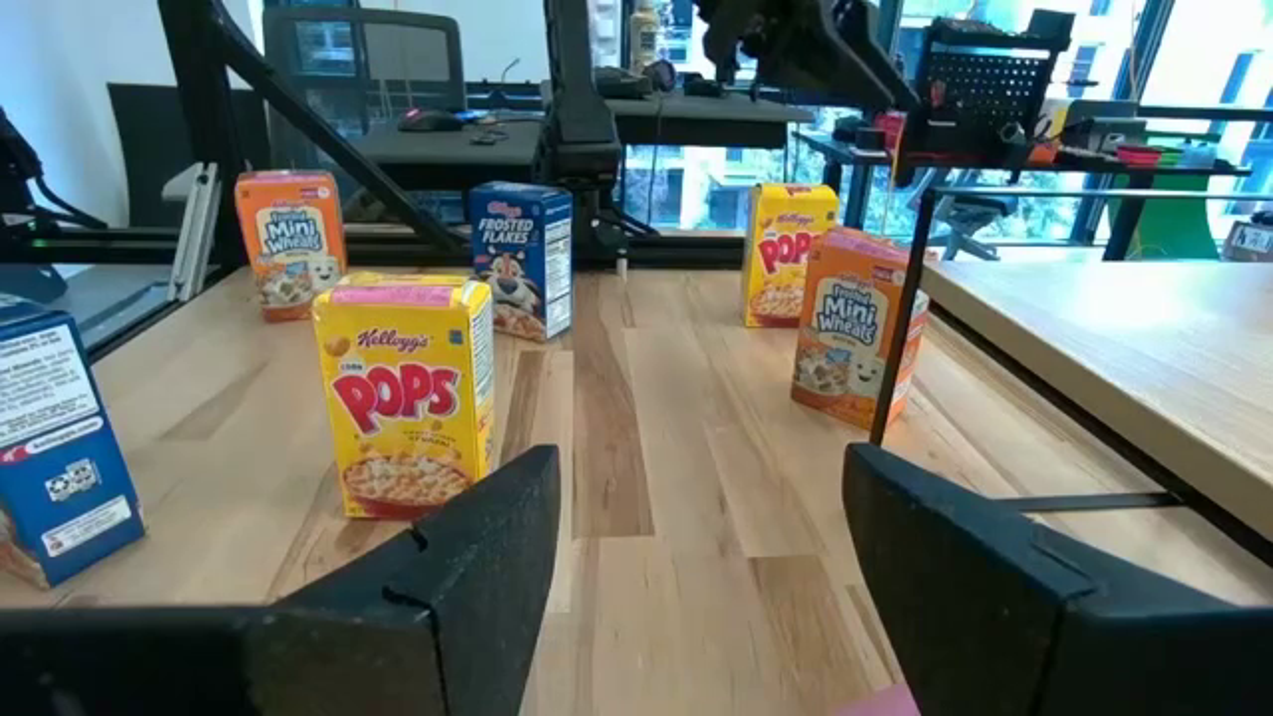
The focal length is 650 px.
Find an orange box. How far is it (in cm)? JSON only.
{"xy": [285, 199], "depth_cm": 53.2}
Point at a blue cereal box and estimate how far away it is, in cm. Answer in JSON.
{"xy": [68, 498], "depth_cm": 28.6}
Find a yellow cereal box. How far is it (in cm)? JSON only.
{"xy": [404, 335], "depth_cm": 29.9}
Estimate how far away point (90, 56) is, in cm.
299.2
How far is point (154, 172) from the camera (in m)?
3.106
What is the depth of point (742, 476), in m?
0.391
